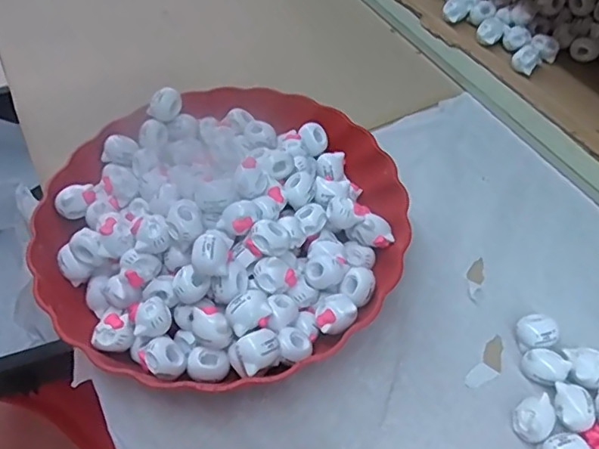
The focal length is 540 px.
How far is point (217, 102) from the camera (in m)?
0.335
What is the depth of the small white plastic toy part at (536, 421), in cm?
31.3
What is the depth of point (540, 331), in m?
0.337
